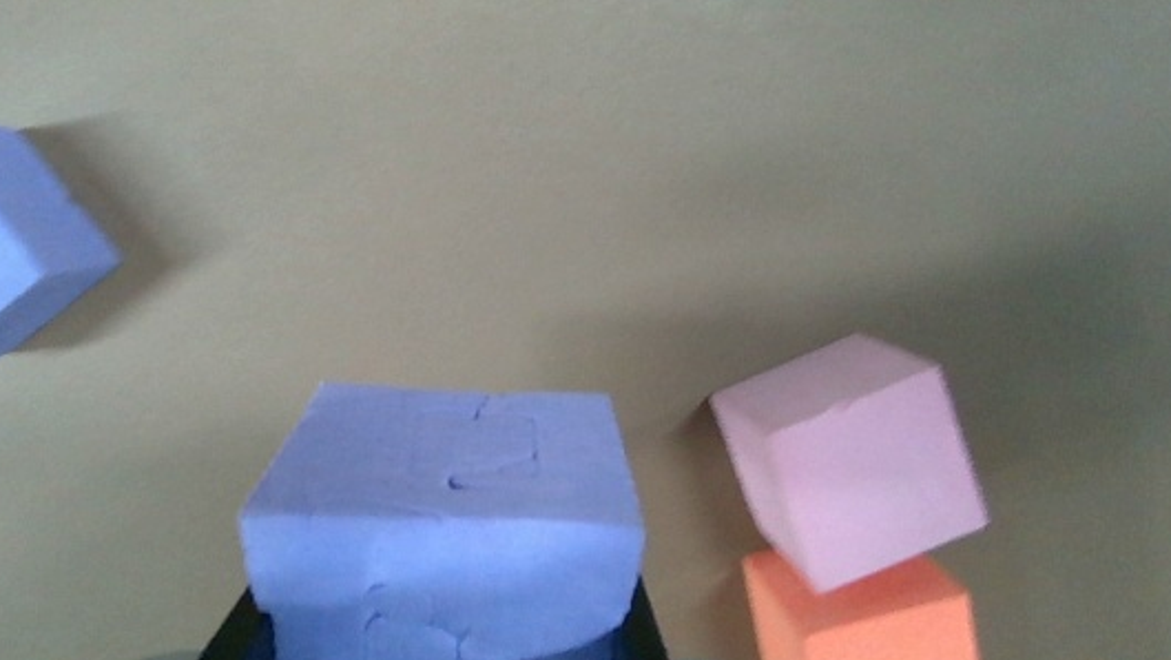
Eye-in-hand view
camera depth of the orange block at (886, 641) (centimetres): 27
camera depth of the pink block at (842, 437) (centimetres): 27
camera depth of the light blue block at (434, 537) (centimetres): 13
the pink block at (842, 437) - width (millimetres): 76
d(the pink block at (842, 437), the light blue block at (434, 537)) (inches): 7
